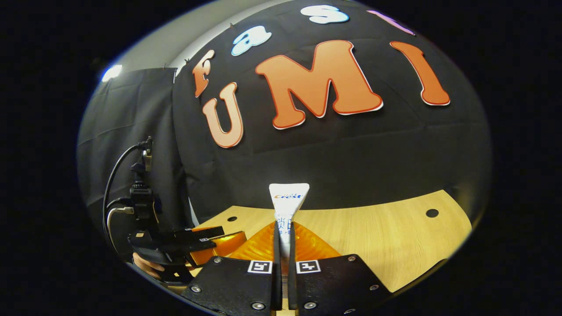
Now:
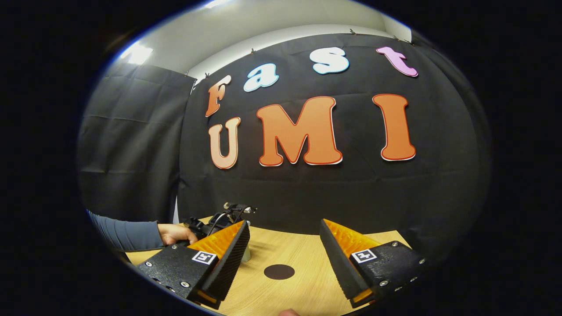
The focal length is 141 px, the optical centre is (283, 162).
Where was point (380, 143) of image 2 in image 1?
[417, 86]
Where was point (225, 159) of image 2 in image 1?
[229, 134]
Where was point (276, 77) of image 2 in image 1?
[269, 34]
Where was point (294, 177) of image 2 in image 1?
[325, 135]
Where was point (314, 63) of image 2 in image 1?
[309, 16]
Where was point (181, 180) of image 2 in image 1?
[188, 175]
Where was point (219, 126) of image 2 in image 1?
[213, 100]
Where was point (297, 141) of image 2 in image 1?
[319, 89]
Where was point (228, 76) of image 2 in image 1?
[210, 51]
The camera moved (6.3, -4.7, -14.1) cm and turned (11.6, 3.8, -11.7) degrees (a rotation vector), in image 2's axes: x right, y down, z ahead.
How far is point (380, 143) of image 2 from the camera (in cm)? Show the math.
Same point in image 1: (417, 86)
Lens distortion: too large to triangulate
Depth by eye ≈ 39.6 cm
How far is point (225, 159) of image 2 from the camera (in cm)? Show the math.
Same point in image 1: (229, 134)
Lens distortion: too large to triangulate
Depth by eye ≈ 72.0 cm
